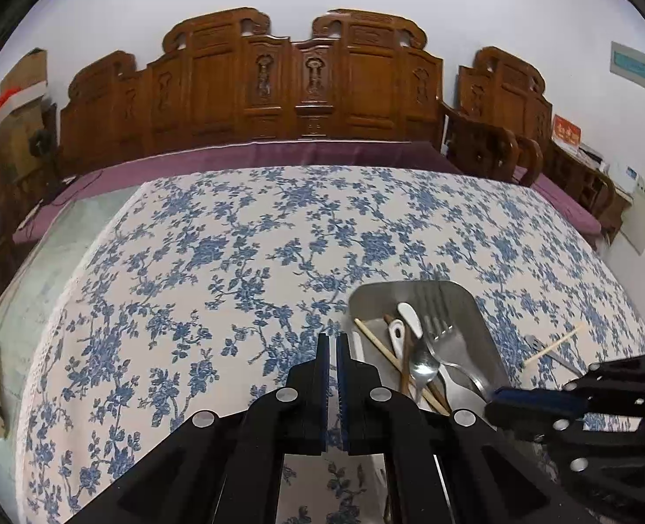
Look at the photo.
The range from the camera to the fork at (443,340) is 22.7 centimetres.
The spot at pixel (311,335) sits 25.6 centimetres from the camera.
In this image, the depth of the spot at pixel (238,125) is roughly 104.1 centimetres.
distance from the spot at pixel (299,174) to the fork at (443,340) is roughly 42.2 centimetres
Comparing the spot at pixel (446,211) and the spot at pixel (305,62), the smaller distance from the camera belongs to the spot at pixel (446,211).
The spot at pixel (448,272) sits 32.7 centimetres from the camera.
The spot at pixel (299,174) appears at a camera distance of 52.6 centimetres.
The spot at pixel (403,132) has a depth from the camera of 109.5 centimetres.
